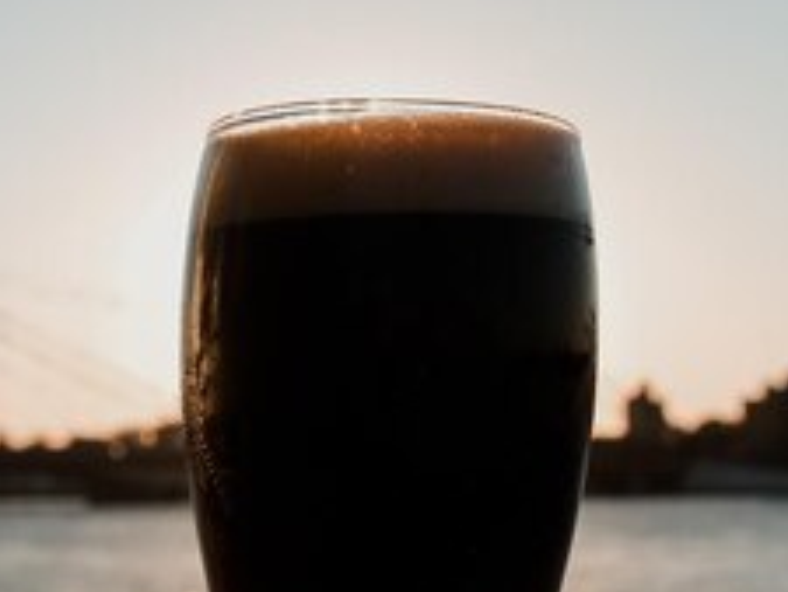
What's the end-to-end length of the beer foam head? Answer in inches.

Approximately 2.8 in

Tell me how far it is between the glass of dark beer at (386, 502) and the beer foam head at (394, 162). Answer in inches.

Approximately 2.6 in

For this image, determine the depth of the beer foam head. Answer in inches.

Approximately 27.0 in

What is the distance between the camera and the glass of dark beer at (386, 502)? Answer in inches.

Approximately 26.4 in

